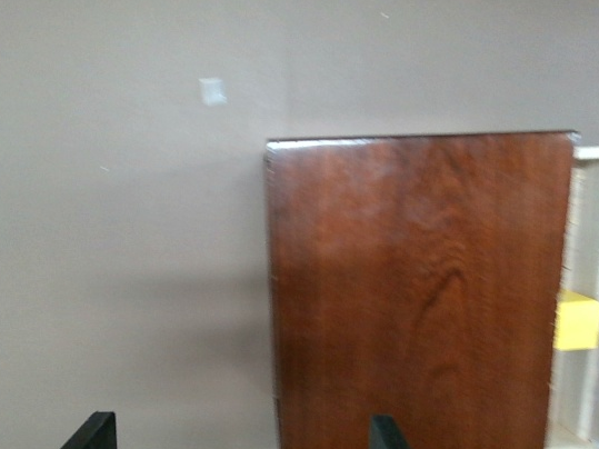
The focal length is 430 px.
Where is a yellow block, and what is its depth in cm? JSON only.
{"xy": [577, 311], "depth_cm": 43.3}
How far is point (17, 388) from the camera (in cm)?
59.7
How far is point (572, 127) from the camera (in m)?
0.556
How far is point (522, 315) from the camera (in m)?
0.383
